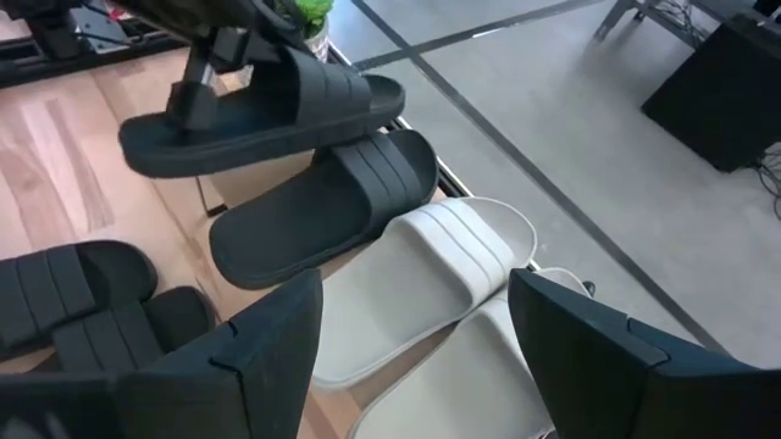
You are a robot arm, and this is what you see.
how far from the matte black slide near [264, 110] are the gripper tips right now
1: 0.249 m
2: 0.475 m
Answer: 1
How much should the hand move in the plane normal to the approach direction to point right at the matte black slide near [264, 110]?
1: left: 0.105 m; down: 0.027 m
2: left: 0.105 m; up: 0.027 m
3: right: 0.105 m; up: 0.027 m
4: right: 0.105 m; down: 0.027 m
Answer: 2
